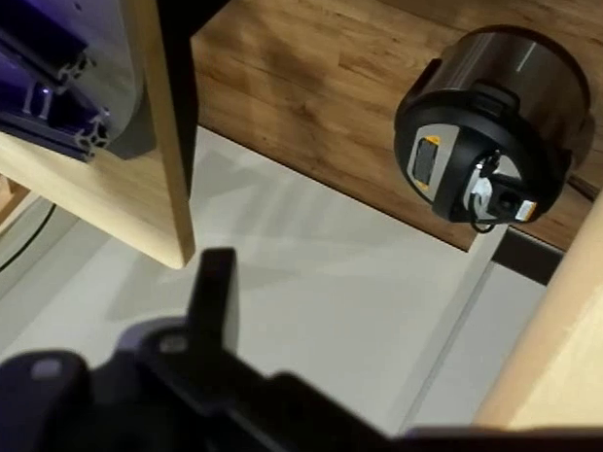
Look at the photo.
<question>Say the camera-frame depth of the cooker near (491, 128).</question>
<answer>1.12 meters</answer>
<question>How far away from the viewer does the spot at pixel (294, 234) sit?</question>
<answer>1.76 meters</answer>
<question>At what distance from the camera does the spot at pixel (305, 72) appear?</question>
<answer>1.55 meters</answer>
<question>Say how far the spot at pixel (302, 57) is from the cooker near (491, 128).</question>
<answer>0.54 meters</answer>
